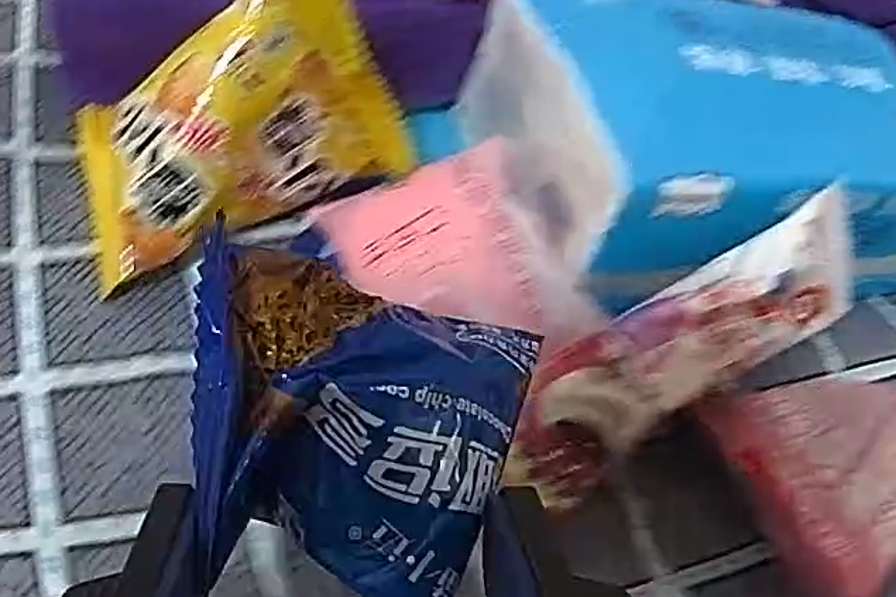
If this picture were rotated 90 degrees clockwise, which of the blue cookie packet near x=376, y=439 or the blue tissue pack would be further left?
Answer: The blue cookie packet
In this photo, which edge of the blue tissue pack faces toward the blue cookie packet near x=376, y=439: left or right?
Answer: Left
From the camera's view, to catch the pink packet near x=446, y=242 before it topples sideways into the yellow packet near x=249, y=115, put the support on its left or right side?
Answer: Left
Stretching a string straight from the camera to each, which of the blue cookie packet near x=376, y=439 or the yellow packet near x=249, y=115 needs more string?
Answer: The yellow packet
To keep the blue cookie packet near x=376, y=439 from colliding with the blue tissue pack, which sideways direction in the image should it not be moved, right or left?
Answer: Right
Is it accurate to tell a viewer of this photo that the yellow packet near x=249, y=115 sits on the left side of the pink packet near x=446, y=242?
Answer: Yes
